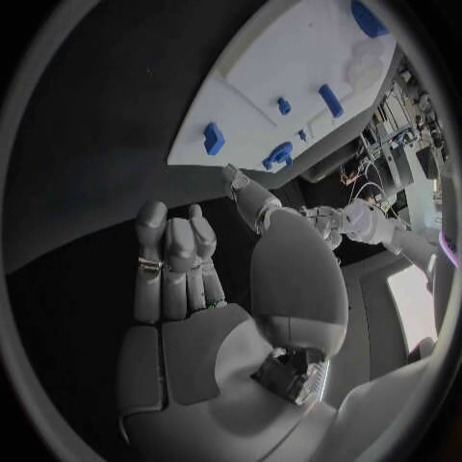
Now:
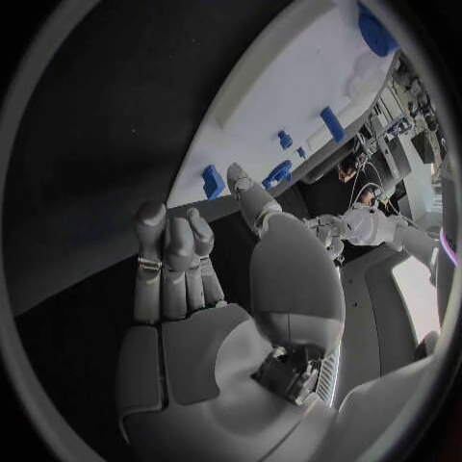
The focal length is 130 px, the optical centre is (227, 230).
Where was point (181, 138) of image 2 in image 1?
[186, 88]
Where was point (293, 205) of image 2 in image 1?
[293, 199]
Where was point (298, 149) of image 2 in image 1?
[300, 132]
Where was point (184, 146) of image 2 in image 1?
[188, 98]
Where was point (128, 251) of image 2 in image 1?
[123, 216]
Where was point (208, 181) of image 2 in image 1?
[209, 137]
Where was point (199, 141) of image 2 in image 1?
[203, 93]
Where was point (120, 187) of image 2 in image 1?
[125, 129]
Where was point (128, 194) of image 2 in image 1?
[131, 140]
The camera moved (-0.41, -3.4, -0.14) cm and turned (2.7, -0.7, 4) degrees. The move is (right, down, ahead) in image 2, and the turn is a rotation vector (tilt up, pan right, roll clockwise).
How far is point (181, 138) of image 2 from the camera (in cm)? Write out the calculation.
Same point in image 1: (186, 88)
Lens distortion: too large to triangulate
Depth by eye ≈ 9.4 cm
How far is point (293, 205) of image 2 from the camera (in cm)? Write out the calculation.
Same point in image 1: (293, 199)
Lens distortion: too large to triangulate
Depth by eye ≈ 211.1 cm
